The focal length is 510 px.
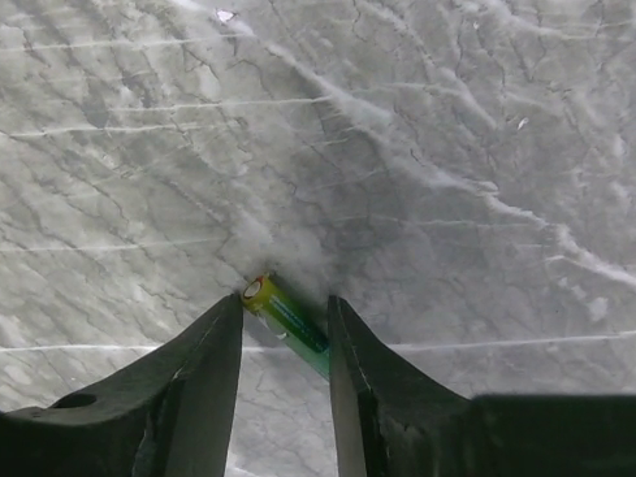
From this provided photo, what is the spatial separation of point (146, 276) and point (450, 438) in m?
0.12

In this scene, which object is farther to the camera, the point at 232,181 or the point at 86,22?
the point at 232,181

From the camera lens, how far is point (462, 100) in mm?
116

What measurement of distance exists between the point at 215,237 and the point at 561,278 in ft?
0.32

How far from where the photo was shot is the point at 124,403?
74mm

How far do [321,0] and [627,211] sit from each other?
92 millimetres

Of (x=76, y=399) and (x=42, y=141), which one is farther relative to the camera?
(x=42, y=141)

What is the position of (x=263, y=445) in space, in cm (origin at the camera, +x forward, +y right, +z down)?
(19.1, -2.1, 7.8)

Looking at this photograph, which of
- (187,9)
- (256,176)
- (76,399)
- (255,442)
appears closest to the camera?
(76,399)

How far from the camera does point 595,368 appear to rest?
0.540ft

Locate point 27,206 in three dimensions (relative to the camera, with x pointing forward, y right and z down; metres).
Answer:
(0.132, -0.077, -0.009)

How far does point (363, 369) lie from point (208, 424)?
34 mm

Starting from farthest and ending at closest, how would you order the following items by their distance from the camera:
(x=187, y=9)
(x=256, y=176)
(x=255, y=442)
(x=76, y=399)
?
(x=255, y=442) → (x=256, y=176) → (x=187, y=9) → (x=76, y=399)

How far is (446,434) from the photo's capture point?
1.39 inches

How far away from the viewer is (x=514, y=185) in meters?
0.13

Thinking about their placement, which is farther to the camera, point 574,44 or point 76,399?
point 574,44

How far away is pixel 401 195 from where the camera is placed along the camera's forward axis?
0.13 meters

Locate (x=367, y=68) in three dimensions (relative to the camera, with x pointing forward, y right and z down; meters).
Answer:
(0.112, 0.011, -0.037)

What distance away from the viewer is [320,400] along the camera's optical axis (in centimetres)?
17.6

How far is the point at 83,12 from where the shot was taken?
105 millimetres

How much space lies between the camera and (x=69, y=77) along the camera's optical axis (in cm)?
11.3

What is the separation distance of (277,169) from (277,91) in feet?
0.06

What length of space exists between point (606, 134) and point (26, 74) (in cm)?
13.3
